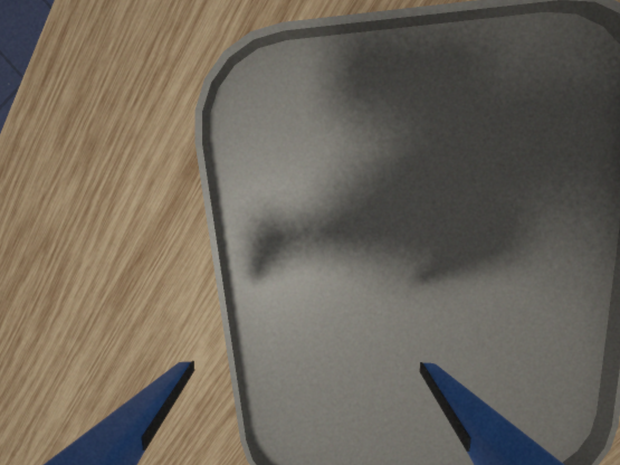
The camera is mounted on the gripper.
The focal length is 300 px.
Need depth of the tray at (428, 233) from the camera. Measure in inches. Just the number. 6.4
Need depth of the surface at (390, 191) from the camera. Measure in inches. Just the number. 6.2
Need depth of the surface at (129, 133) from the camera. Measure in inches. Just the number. 6.3
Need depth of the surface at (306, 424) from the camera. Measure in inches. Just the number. 7.3
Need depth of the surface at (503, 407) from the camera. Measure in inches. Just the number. 7.0
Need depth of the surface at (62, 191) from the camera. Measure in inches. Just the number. 6.6
